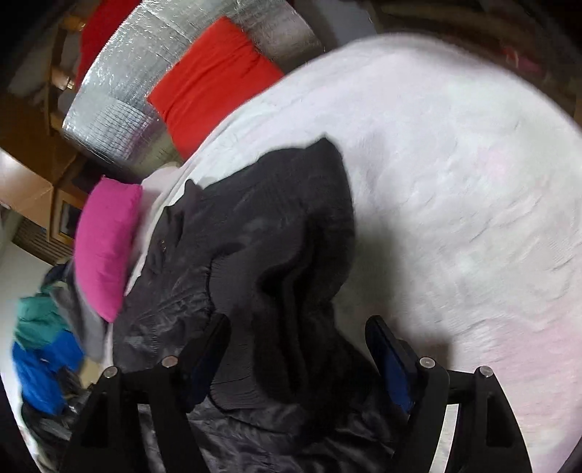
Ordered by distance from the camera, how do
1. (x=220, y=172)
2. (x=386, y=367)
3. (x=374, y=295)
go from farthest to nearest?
(x=220, y=172) > (x=374, y=295) > (x=386, y=367)

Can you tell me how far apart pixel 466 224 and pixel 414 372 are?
0.104 m

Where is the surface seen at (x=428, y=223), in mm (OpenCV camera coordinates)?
(90, -22, 129)

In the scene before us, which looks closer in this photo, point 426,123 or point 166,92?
point 426,123

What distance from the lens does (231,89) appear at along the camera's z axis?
1.544ft

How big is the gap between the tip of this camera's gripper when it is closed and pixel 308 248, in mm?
42

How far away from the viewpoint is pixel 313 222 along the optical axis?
0.137m

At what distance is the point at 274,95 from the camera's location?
36.1cm

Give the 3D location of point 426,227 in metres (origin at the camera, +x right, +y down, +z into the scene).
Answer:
(0.088, -0.019, 0.129)

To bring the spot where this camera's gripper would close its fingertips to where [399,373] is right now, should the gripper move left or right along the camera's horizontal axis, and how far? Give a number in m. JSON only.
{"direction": "right", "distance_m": 0.040}

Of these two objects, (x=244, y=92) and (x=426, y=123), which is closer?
(x=426, y=123)

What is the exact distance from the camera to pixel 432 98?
0.500 ft

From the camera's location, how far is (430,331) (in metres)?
0.108

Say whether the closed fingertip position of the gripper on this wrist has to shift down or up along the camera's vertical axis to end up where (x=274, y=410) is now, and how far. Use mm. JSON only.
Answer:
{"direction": "down", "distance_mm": 47}

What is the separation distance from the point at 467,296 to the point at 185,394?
149 mm

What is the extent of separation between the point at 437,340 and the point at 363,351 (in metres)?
0.047

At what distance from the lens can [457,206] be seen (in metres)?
0.119

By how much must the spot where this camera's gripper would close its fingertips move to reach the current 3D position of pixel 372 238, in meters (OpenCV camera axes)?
(0.055, -0.050, 0.021)

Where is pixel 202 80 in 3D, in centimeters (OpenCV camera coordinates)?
(-27.2, -53.0, 47.4)

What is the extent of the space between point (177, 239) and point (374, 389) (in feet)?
0.994

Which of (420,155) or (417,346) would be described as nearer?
(417,346)

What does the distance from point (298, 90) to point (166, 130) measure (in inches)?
28.38

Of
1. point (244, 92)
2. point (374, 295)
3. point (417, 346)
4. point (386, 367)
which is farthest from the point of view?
point (244, 92)

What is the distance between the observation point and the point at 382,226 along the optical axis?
0.149 m

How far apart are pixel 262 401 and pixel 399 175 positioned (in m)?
0.179

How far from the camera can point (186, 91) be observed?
1.651 feet

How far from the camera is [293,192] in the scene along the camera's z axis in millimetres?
158
